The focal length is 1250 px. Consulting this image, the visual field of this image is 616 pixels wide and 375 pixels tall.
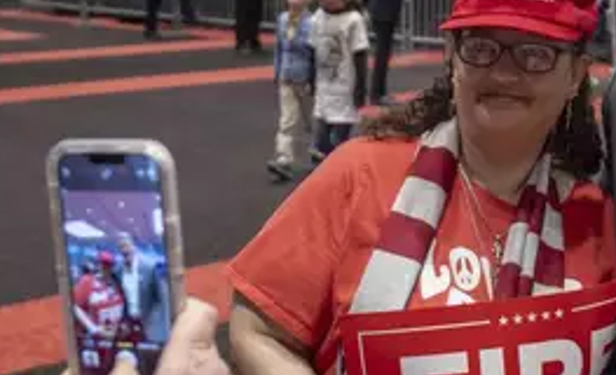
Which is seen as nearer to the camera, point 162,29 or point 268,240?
point 268,240

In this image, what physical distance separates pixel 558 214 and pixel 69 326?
885 millimetres

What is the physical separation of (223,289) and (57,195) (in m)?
4.57

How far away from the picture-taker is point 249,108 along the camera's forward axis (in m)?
11.4

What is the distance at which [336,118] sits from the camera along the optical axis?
8.33 metres

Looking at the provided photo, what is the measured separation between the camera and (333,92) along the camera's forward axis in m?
8.30

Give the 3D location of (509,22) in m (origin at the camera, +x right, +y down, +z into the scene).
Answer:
(0.30, -0.24, 1.85)

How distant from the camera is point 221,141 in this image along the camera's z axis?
9.81m

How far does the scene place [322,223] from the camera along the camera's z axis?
1.90 m

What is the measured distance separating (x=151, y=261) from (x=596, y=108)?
1.00 meters

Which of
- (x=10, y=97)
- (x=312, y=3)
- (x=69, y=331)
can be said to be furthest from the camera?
(x=10, y=97)

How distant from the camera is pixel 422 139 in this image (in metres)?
1.98

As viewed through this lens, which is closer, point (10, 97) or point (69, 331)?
point (69, 331)

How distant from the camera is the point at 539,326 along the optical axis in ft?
5.77

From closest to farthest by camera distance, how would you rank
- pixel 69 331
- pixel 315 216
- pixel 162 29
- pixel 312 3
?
pixel 69 331
pixel 315 216
pixel 312 3
pixel 162 29

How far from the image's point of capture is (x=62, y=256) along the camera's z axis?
53.4 inches

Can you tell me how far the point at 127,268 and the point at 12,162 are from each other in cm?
793

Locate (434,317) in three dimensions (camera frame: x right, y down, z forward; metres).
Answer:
(0.18, 0.18, 1.74)

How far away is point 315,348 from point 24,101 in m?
9.98

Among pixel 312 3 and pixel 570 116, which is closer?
pixel 570 116

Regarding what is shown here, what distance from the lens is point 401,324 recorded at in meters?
1.75

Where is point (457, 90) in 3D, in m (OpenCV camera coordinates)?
(0.23, -0.15, 1.95)

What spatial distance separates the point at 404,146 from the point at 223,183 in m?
6.39
